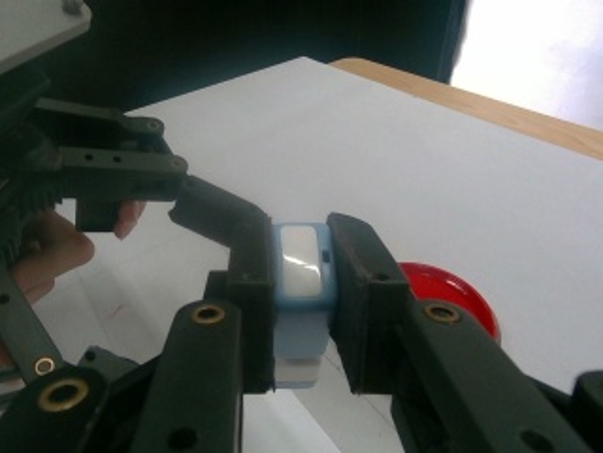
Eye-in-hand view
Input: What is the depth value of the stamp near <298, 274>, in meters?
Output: 0.090 metres
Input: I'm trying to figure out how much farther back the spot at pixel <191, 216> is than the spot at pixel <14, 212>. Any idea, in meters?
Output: 0.039 metres
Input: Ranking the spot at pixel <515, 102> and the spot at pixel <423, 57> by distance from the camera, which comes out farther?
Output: the spot at pixel <515, 102>
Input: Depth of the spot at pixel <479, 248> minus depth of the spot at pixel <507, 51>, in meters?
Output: -1.218 metres
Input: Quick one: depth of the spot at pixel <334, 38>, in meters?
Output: 1.399 metres
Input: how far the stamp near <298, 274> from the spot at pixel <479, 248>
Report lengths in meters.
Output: 0.224 metres
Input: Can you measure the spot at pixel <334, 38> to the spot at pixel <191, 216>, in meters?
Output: 1.394 metres
